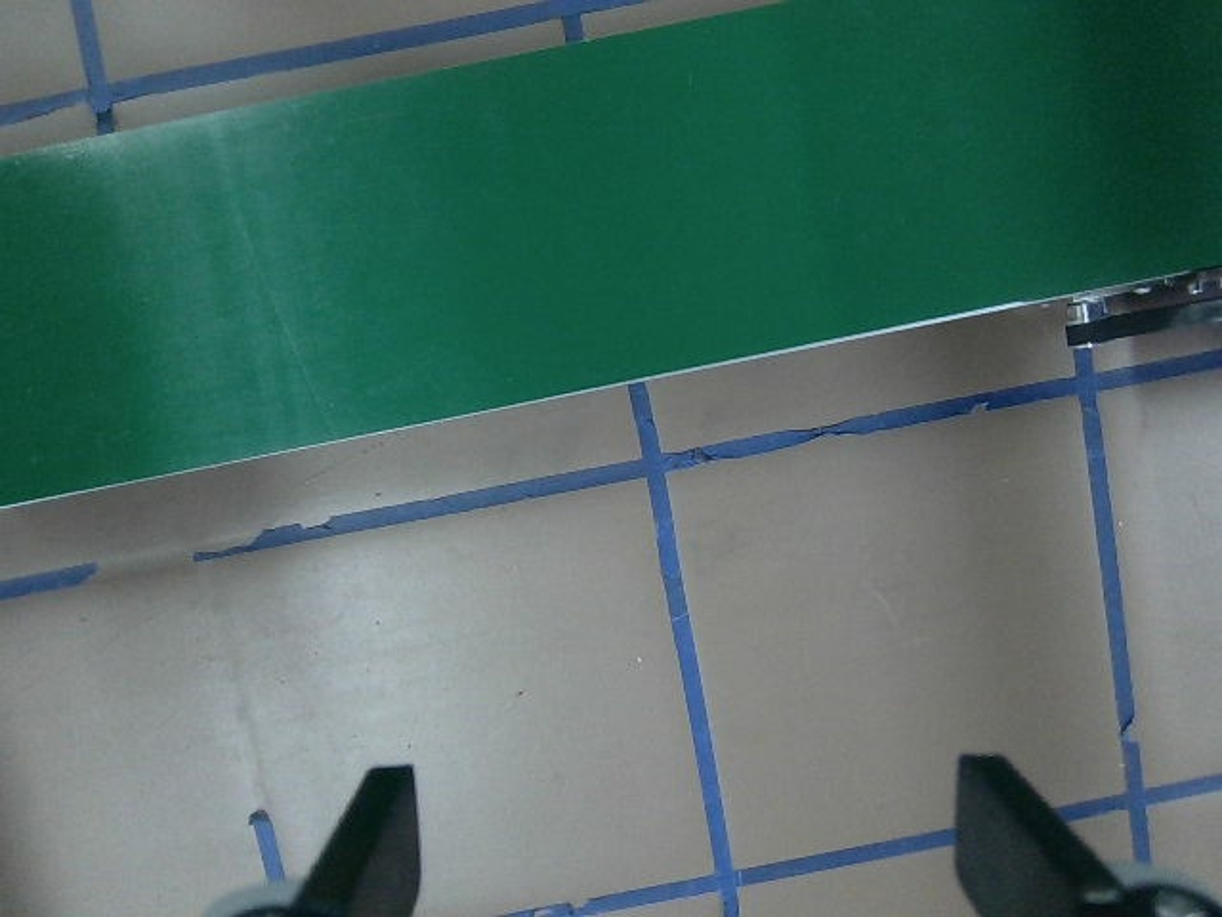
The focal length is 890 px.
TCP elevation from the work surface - 32 centimetres
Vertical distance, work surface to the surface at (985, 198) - 7 centimetres
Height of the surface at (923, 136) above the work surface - 7 centimetres
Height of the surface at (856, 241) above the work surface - 7 centimetres
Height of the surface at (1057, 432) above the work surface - 0 centimetres
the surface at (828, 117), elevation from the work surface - 7 centimetres
